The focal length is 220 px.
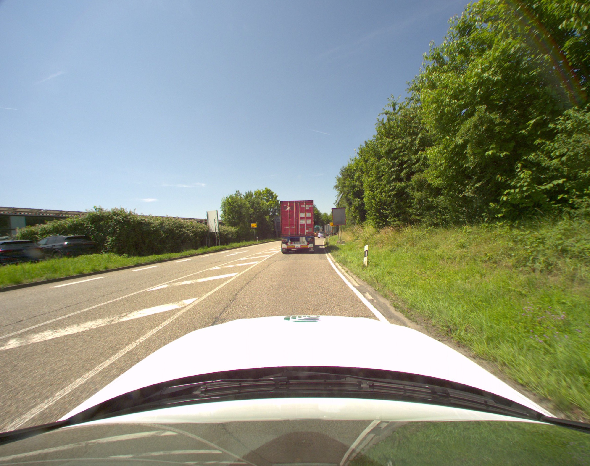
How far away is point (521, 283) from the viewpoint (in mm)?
4272

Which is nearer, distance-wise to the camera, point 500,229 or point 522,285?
point 522,285

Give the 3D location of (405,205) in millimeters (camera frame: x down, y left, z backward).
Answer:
(-1555, -6384, -12669)

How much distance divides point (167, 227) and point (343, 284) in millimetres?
16520

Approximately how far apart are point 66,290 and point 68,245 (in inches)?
340

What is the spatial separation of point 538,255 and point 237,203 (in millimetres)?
34427

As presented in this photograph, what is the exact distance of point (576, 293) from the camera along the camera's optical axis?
3.46 meters

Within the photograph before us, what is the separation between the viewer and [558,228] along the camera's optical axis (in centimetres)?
479

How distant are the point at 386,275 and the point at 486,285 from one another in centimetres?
230

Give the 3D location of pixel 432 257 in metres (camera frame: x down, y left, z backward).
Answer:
(0.86, -4.90, -7.78)

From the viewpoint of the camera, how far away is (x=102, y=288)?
21.4 ft

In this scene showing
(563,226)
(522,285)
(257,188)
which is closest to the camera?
(522,285)

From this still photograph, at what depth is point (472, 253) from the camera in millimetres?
6297

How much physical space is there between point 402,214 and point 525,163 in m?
7.83

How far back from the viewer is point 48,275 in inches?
320

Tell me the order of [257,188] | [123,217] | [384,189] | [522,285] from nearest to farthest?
[522,285], [384,189], [123,217], [257,188]

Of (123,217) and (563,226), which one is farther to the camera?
(123,217)

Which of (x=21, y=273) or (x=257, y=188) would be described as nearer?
(x=21, y=273)

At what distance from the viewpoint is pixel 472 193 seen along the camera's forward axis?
743 centimetres

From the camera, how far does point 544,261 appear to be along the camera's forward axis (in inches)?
175

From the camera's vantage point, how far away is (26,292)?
20.7 feet

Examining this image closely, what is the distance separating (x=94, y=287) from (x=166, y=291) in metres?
2.75

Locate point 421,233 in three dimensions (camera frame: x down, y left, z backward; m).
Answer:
(0.00, -5.86, -10.16)
